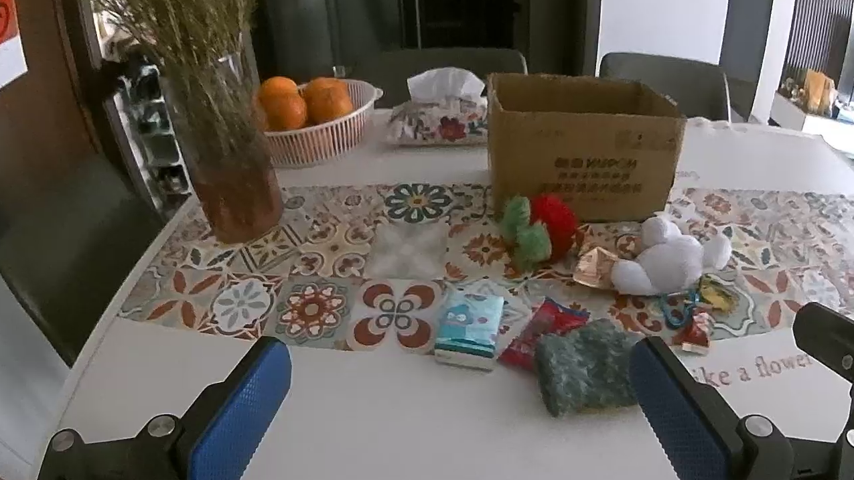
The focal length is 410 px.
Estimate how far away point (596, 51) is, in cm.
150.2
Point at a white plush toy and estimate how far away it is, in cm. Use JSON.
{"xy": [669, 262], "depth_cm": 38.9}
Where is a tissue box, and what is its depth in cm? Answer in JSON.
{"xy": [441, 116], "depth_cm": 67.5}
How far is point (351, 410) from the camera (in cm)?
32.4
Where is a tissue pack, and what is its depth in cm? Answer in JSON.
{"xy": [469, 331], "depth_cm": 35.9}
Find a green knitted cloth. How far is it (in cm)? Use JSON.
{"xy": [585, 367], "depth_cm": 31.8}
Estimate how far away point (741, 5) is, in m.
2.47
